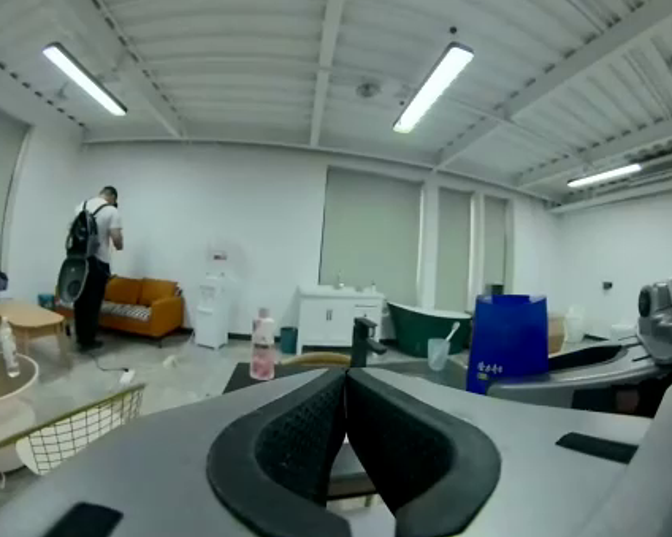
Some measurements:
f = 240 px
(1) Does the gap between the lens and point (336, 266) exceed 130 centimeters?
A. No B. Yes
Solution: B
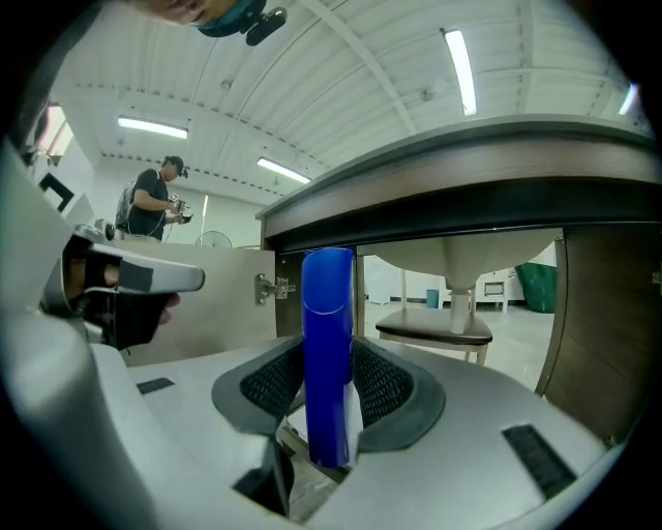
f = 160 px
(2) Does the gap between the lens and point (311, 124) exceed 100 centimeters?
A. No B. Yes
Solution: B
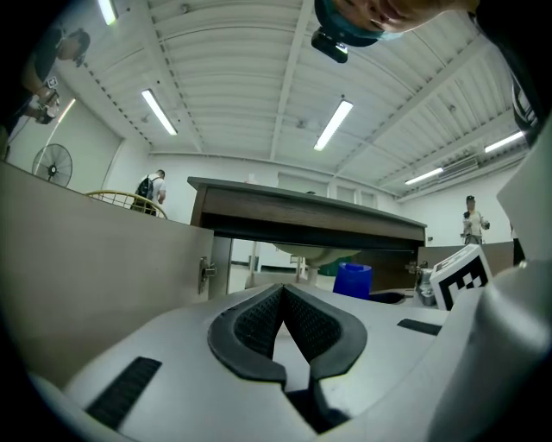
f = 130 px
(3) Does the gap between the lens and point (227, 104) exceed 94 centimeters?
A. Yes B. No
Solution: A
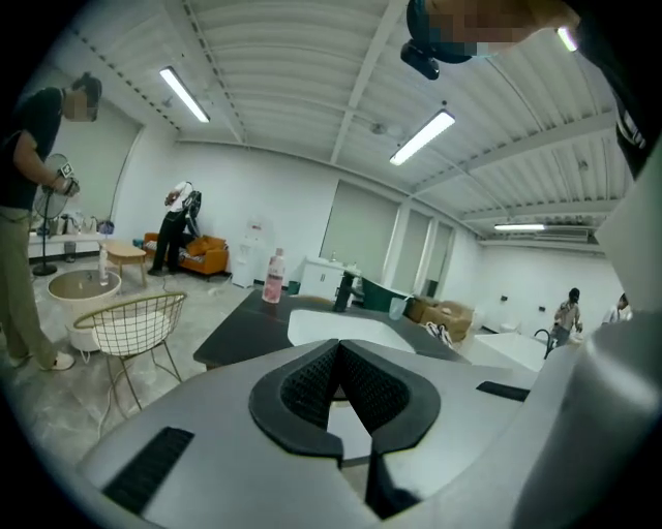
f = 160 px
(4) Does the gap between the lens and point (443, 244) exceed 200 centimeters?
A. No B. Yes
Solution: B
